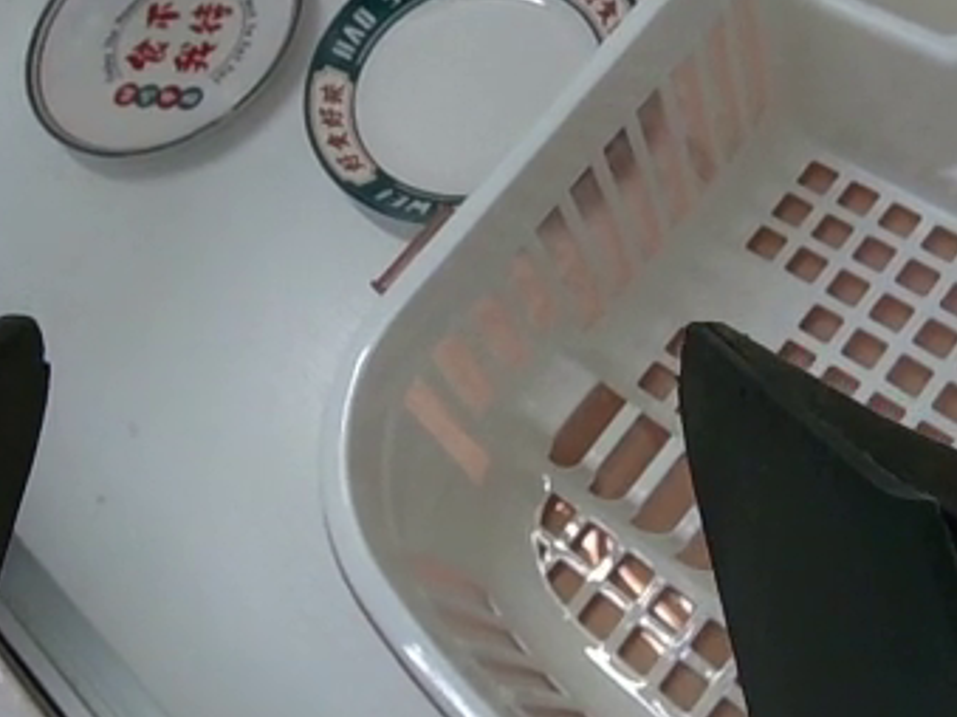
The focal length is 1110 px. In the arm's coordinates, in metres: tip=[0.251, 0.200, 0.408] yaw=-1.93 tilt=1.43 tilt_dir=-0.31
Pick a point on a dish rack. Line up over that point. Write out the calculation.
Dish rack: pixel (935, 125)
Spot straight below the gripper: (660, 705)
Error right in the picture ≈ 0.151 m
Error up in the picture ≈ 0.223 m
Picture right, in the arm's axes = (cos(yaw), sin(yaw)) = (cos(-1.93), sin(-1.93)) = (-0.352, -0.936)
Picture up, in the arm's axes = (-sin(yaw), cos(yaw)) = (0.936, -0.352)
Move = error right × picture right + error up × picture up = 0.151 × (-0.352, -0.936) + 0.223 × (0.936, -0.352) = (0.156, -0.220) m
New position = tip + move = (0.251, 0.200) + (0.156, -0.220) = (0.407, -0.020) m
Distance to move = √(0.156² + (-0.220)²) = 0.270 m
Already lined up (within 0.02 m)? 0.270 ≥ 0.02, so no
